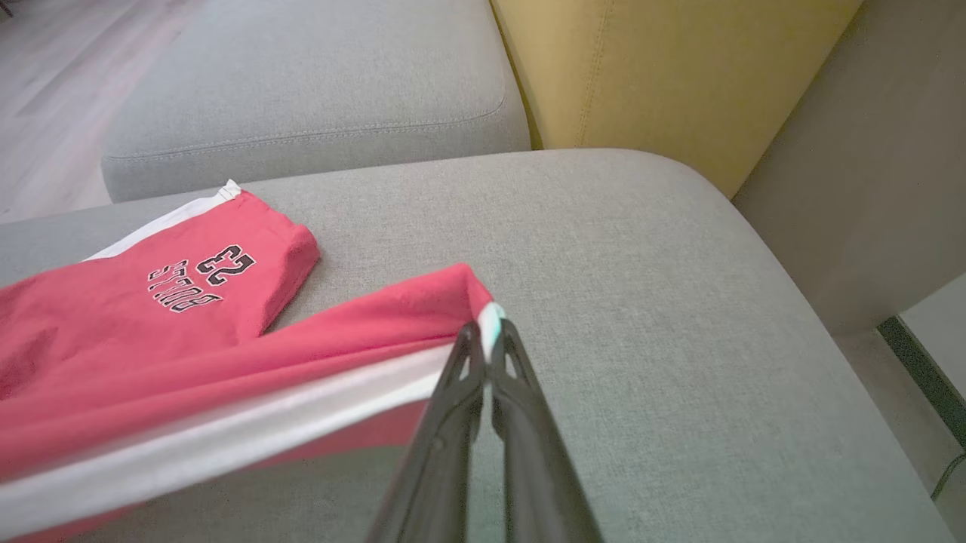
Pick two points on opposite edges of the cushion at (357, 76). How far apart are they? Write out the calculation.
Physical span ≈ 50.8 cm
Opposite edges: (123, 106), (506, 57)
Span in pixels = √((506 - 123)² + (106 - 57)²) = 386 px
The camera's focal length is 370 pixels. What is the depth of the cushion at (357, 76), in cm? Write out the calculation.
Distance from the camera = focal length × physical span / span in pixels = 370 × 50.8 / 386 = 48.7 cm
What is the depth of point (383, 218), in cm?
29.1
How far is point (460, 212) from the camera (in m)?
0.29
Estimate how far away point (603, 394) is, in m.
0.21
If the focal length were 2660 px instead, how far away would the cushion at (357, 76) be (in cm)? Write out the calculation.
Distance from the camera = focal length × physical span / span in pixels = 2660 × 50.8 / 386 = 350.1 cm
